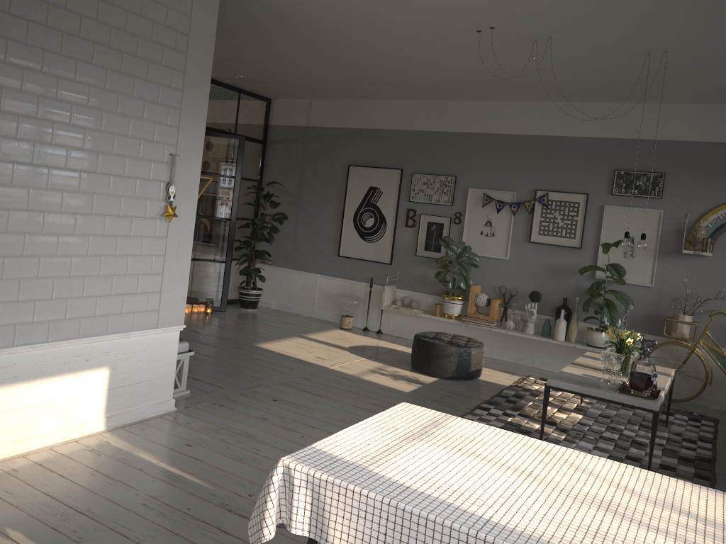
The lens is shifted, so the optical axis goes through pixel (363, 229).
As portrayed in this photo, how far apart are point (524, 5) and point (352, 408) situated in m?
3.16

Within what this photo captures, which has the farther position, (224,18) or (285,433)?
(224,18)

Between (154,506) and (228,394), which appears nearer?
(154,506)

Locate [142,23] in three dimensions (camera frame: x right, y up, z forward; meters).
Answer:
(-1.32, 1.23, 3.74)

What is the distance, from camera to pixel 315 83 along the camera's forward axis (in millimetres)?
7639

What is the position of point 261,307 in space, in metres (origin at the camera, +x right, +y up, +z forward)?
(-1.45, -1.11, 8.96)

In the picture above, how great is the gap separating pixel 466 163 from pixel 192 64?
4.23 meters

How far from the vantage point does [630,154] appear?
6671mm

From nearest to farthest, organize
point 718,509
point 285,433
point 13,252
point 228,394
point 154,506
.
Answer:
point 718,509 → point 154,506 → point 13,252 → point 285,433 → point 228,394

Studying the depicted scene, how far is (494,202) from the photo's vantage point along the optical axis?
7380 mm

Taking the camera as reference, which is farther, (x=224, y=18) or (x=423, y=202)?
(x=423, y=202)

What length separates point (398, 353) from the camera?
22.8ft

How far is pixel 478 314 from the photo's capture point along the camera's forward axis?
715cm

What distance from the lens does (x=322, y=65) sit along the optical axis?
6.61m

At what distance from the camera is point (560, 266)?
22.9 feet

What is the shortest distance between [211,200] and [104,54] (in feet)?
15.1

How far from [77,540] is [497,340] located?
5.44 m

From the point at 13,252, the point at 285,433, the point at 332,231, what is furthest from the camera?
the point at 332,231

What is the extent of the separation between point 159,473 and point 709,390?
5.37 meters

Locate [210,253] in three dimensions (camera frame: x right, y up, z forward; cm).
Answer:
(-197, -31, 809)

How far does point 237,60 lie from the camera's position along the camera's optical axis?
6841 mm

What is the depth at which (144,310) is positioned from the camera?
4006mm

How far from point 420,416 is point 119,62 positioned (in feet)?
8.74
